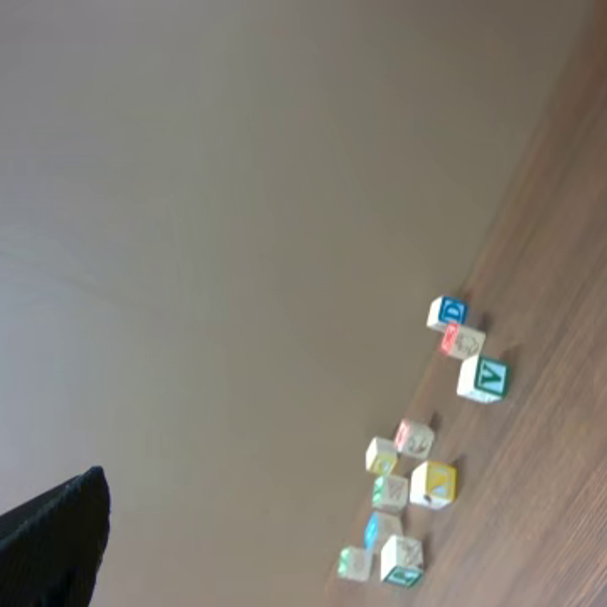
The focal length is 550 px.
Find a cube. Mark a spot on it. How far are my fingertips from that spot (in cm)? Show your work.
Where the fingertips would meet: pixel (371, 502), depth ≈ 9.5 cm
Cube: pixel (484, 371), depth ≈ 44.6 cm
Forward = object depth − fingertip depth = 44.6 − 9.5 = 35.1 cm
Right of the fingertips ≈ 9.2 cm
Down from the fingertips ≈ 2.2 cm
Total distance = √(forward² + right² + down²) = √(35.1² + 9.2² + 2.2²) = 36.4 cm
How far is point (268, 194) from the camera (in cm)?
56.3
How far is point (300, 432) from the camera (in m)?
0.673
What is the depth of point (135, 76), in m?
0.514
